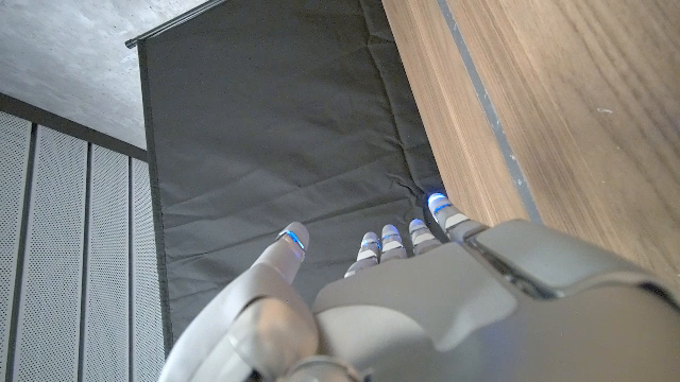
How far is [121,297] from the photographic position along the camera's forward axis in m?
1.193

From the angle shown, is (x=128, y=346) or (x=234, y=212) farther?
(x=128, y=346)

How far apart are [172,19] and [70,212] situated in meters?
0.958

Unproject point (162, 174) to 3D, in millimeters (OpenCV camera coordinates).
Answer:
(-571, -83, 750)

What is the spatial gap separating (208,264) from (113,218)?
3.338 feet

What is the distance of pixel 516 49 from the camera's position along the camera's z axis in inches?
7.00

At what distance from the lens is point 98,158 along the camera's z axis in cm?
125.3

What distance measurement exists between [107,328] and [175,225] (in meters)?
0.867

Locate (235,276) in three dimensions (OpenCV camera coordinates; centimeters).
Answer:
(-28.6, 18.3, 63.8)

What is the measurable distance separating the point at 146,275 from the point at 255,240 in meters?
1.142

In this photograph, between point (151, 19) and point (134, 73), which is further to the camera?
point (134, 73)

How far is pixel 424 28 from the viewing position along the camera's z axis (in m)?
0.357

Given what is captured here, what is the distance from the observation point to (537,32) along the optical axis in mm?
155

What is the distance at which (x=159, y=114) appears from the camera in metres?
0.782

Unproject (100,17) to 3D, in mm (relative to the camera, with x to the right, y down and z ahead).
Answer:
(-848, -601, 831)

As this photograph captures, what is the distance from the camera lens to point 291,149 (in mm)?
637

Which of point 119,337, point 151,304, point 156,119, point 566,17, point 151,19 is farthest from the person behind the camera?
point 151,304

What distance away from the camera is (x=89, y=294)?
1082 millimetres

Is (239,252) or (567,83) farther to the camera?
(239,252)

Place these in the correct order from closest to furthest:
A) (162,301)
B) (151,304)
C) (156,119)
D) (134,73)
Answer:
(162,301) < (156,119) < (134,73) < (151,304)

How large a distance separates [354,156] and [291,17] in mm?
446

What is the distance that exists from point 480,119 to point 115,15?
4.041ft

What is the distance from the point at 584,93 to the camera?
0.440 ft
